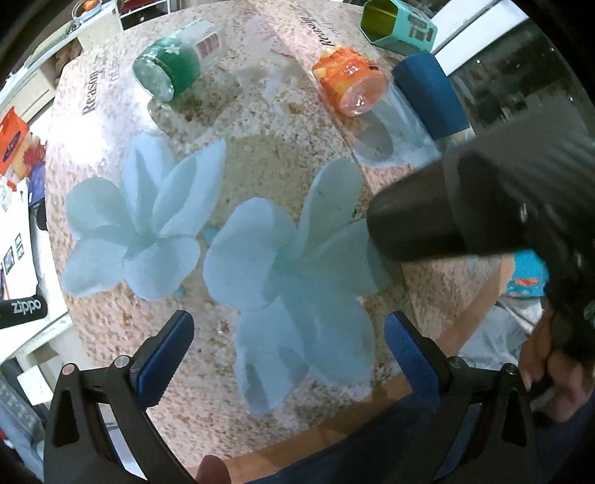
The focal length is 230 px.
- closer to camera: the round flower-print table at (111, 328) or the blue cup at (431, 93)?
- the round flower-print table
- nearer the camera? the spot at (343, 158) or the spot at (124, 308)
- the spot at (124, 308)
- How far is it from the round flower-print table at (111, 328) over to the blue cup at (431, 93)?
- 423 mm
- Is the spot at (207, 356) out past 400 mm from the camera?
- nope
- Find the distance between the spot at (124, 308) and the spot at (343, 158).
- 241 mm
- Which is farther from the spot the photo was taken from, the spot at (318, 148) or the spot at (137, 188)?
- the spot at (318, 148)
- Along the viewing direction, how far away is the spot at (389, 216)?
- 167 mm
